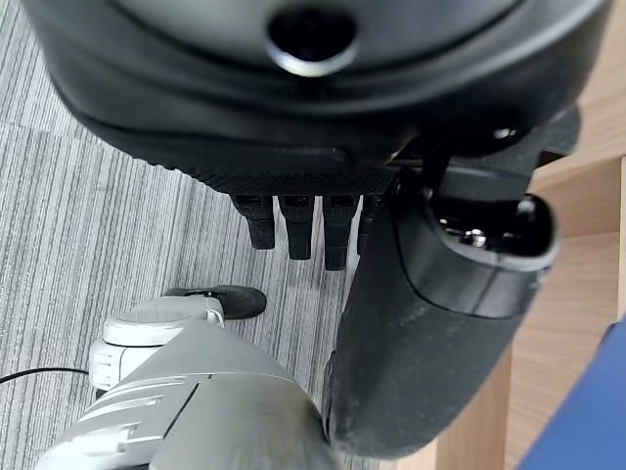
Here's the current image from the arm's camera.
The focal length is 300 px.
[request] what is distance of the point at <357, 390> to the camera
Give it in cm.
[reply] approximately 7.6 centimeters
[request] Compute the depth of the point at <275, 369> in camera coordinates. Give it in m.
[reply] approximately 0.163 meters
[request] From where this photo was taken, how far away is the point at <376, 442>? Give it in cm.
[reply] approximately 8.2 centimeters
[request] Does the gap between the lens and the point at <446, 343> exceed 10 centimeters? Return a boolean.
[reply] false
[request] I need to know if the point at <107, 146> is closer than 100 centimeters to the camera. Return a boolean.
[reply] true
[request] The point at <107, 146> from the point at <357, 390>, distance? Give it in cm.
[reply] approximately 65.9 centimeters
